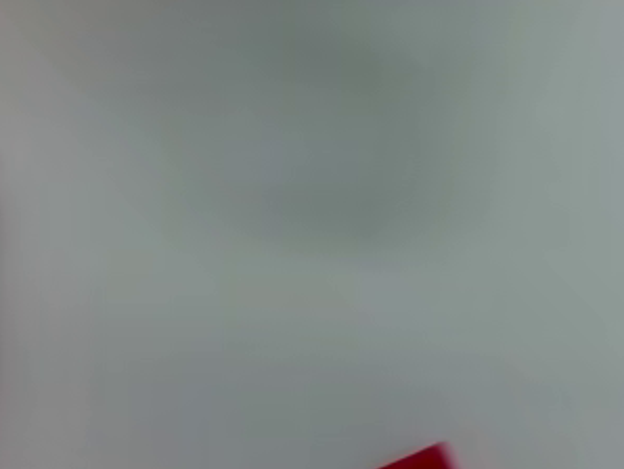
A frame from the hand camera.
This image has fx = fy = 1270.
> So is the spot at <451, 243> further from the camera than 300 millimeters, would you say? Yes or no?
no
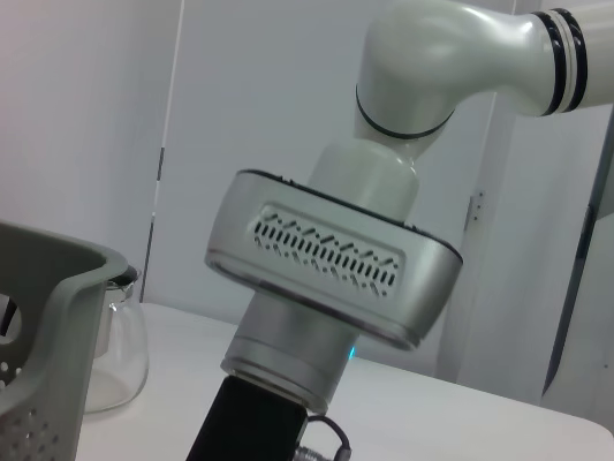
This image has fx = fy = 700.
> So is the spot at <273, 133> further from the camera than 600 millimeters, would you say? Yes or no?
yes
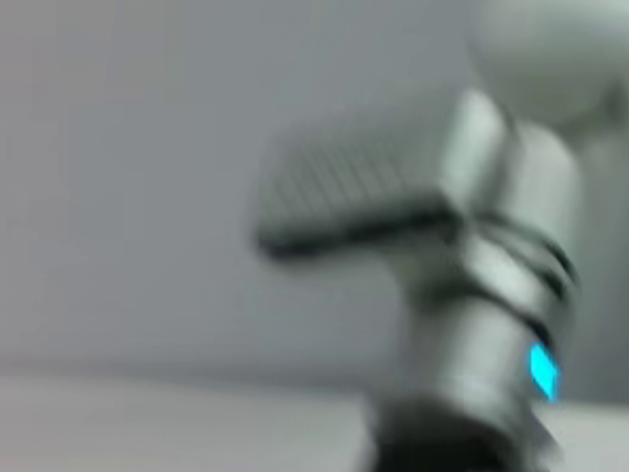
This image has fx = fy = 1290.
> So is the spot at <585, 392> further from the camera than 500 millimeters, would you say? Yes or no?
yes
